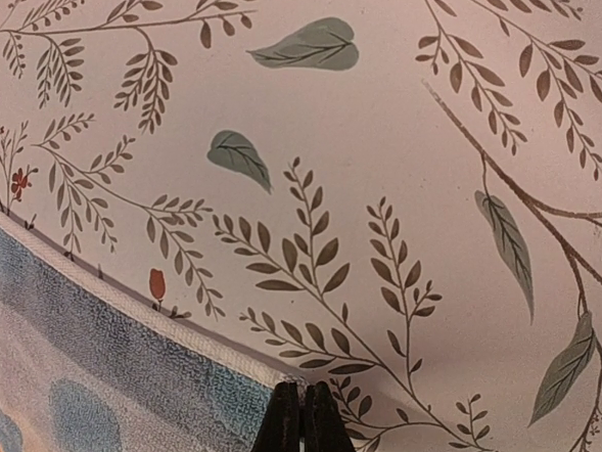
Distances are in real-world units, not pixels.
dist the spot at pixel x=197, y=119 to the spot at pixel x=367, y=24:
5.9 cm
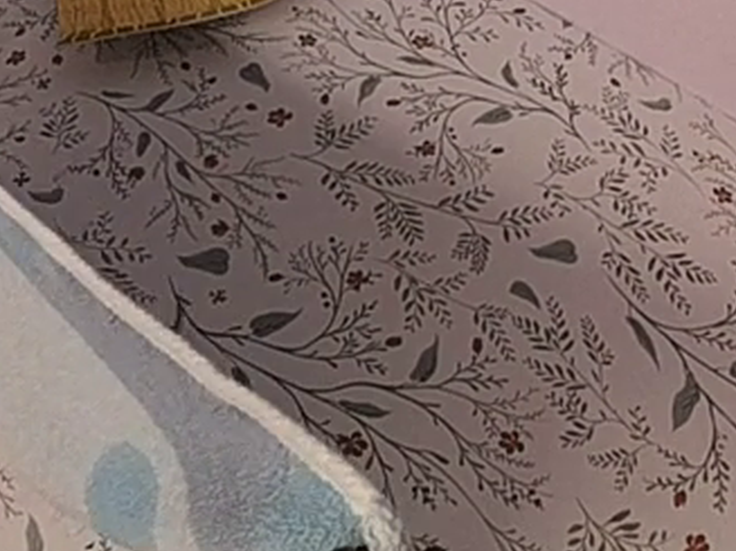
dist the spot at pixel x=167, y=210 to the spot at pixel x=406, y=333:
17.9 cm
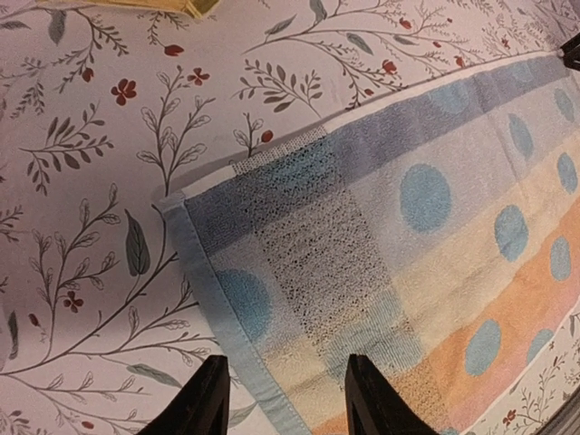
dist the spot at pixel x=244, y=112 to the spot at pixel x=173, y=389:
16.1 cm
